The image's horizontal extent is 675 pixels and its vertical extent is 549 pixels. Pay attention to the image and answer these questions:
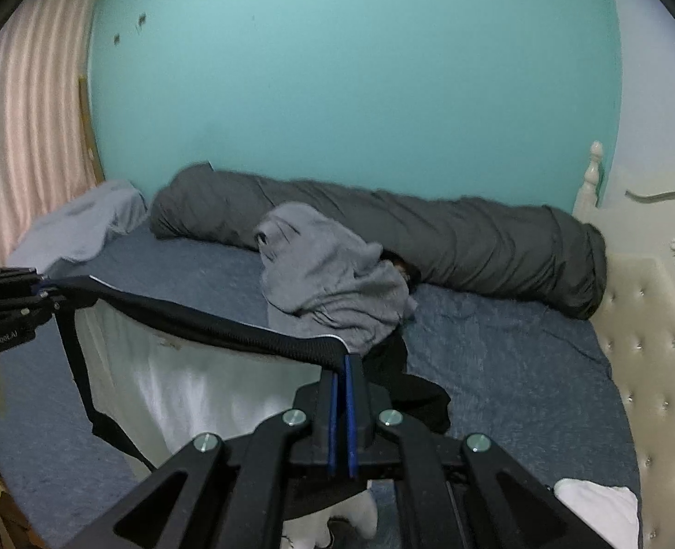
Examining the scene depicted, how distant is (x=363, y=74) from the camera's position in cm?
79.2

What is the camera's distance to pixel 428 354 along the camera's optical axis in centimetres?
61.9

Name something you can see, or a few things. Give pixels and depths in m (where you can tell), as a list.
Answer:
- cream tufted headboard [654, 342]
- rolled dark grey duvet [433, 240]: 0.785 m
- pale sheet [77, 231]
- crumpled grey garment [331, 277]: 0.665 m
- white garment [192, 388]
- waistband [211, 328]: 0.123 m

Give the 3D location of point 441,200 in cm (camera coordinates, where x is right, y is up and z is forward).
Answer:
(35.6, 25.7, 91.3)

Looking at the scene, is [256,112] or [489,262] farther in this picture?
[256,112]

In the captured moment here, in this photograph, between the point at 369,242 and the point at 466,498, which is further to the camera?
the point at 369,242

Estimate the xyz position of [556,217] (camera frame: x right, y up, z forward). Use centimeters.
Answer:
(65.9, 18.6, 65.6)

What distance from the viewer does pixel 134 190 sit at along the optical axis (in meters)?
1.120

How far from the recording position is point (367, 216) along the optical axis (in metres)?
0.864

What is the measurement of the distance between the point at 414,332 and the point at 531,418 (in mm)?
358

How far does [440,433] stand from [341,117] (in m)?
0.983

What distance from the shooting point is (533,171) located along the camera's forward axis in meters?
0.765

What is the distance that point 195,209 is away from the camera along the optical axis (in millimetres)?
929

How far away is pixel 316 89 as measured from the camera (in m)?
0.865

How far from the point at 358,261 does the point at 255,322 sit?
0.999 ft

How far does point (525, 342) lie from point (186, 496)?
0.784m

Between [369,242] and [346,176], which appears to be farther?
[346,176]

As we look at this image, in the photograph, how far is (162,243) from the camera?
97.7 centimetres
